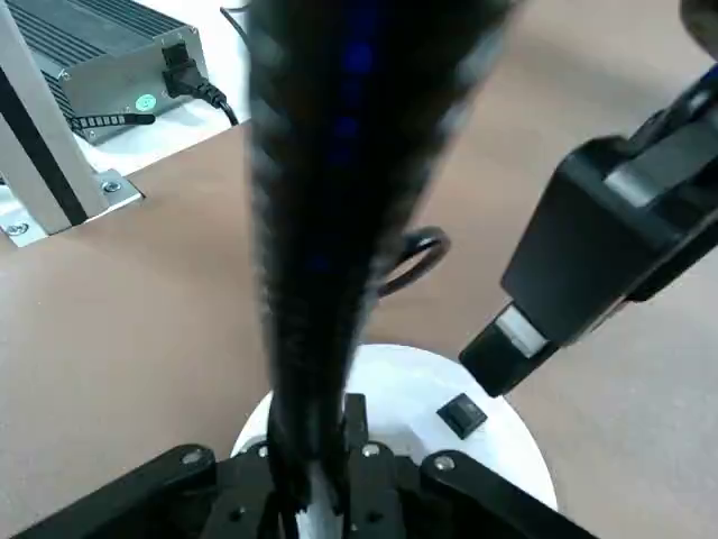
(1) Need the farther of the surface at (573,317) and the switch at (461,416) from the camera.
Solution: switch at (461,416)
(2) Need the farther of the surface at (664,471) and the surface at (377,464) from the camera.
Solution: surface at (664,471)
(3) Need the farther of the surface at (364,522) and the lamp at (392,387) from the camera.
Solution: lamp at (392,387)
